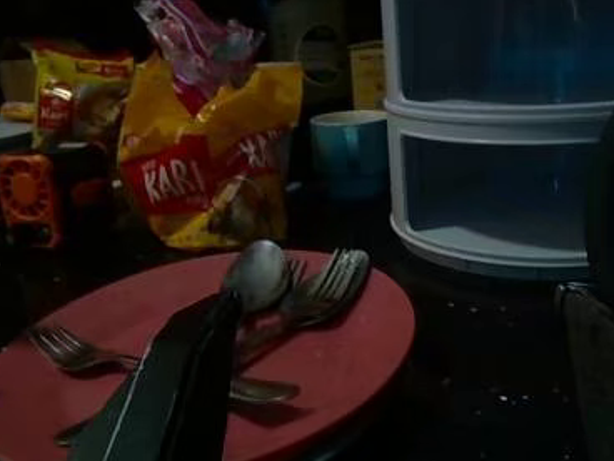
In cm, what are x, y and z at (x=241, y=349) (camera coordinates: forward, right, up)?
(35.6, -3.4, -6.2)

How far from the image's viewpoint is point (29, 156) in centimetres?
58.6

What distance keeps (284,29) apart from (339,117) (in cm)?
11.7

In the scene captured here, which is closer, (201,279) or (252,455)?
(252,455)

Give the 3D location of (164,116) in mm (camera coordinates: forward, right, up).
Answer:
(584, -122, 99)

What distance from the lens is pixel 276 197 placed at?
586mm

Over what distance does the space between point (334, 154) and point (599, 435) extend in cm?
58.0

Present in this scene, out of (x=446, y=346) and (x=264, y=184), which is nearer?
(x=446, y=346)

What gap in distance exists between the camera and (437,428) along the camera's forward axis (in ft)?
0.985

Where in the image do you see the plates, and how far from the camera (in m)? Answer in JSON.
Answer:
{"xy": [312, 353], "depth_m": 0.345}

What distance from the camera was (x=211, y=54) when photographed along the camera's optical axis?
1.818 feet

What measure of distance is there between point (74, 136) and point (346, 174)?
56.9 centimetres

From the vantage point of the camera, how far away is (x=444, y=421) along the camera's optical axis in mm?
305

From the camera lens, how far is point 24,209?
1.967 ft

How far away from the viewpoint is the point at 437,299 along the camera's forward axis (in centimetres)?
43.6

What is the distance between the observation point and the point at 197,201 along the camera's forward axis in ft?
1.872

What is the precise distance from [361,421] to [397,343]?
0.050m

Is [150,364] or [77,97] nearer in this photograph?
[150,364]
